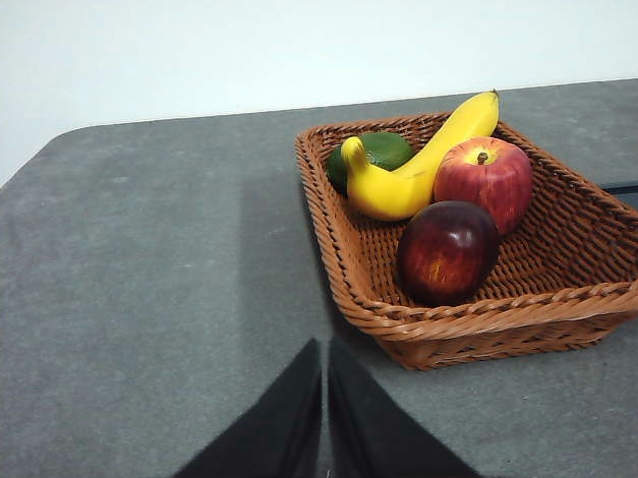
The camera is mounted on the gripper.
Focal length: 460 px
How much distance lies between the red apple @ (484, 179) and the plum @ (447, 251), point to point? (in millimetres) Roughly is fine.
80 mm
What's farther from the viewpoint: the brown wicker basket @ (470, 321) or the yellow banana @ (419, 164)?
the yellow banana
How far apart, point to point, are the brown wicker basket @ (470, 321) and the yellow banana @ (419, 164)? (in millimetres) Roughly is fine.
195 mm
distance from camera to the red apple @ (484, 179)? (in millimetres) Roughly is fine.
316 mm
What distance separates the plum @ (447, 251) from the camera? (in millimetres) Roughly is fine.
266 mm
